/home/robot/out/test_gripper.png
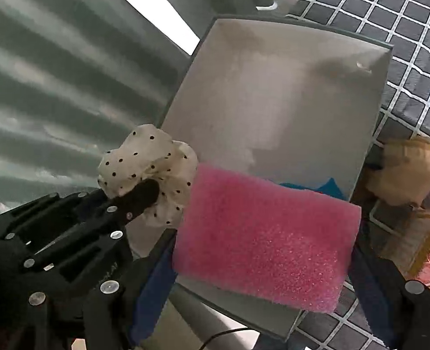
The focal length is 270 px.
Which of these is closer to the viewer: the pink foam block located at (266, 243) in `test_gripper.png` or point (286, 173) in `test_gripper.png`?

The pink foam block located at (266, 243) in `test_gripper.png` is closest.

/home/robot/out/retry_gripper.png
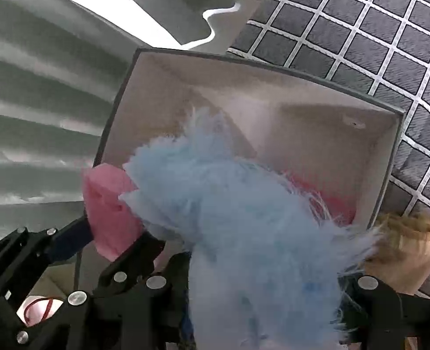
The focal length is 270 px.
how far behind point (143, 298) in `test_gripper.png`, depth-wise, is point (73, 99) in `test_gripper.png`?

Approximately 59.5 centimeters.

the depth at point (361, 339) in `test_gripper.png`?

Roughly 23.3 centimeters from the viewpoint.

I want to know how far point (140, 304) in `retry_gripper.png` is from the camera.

7.5 centimeters or so.

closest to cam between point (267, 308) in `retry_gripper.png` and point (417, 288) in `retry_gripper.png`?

Closer: point (267, 308) in `retry_gripper.png`

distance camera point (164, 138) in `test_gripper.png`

It's about 16.7 centimeters away.

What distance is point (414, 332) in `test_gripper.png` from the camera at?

Approximately 4.8 centimeters.

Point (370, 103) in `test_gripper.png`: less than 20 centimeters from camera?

Nope.

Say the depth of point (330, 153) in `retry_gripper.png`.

22.0 centimeters.

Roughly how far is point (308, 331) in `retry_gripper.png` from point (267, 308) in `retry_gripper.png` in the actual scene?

It's about 1.6 centimeters.

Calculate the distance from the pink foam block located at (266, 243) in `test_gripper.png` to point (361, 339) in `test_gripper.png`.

24.9 centimeters or so.

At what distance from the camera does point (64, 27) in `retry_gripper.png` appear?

About 50.6 centimeters from the camera.

